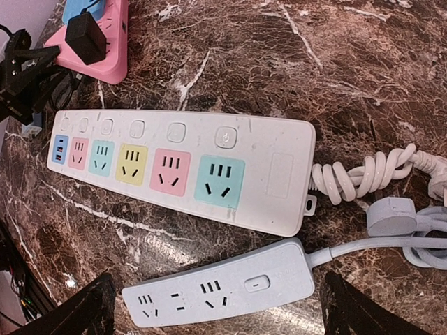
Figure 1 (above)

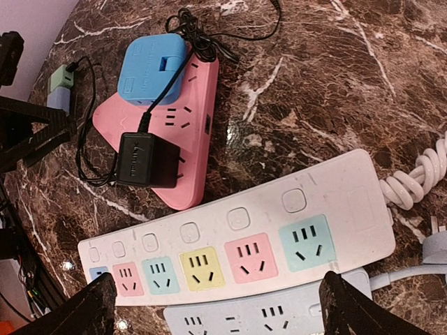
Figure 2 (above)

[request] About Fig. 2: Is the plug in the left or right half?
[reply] Left
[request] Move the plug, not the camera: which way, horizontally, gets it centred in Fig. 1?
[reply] Right
